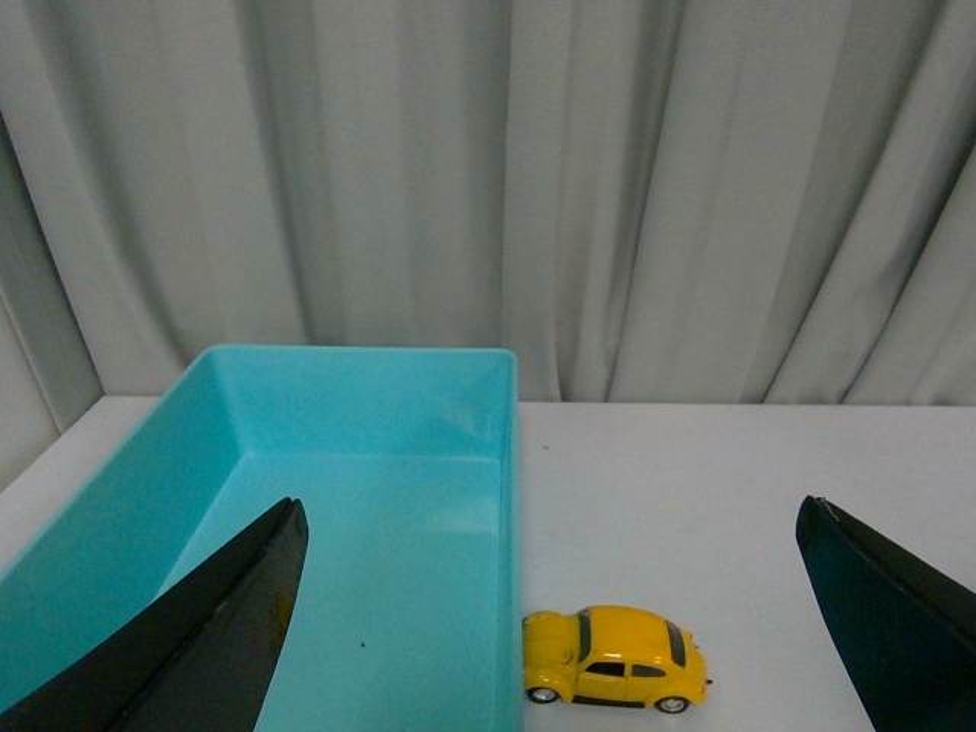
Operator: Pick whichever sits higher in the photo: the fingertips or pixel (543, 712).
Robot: The fingertips are higher in the photo.
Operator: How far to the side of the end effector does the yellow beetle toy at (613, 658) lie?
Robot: I'd say 2.2 in right.
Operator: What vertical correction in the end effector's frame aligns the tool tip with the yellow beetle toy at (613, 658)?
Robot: Move the gripper 8.4 in down.
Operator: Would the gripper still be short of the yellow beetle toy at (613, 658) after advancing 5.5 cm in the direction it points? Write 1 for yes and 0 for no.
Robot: 1
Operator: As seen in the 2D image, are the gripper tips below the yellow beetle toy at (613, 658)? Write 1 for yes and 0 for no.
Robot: 0.
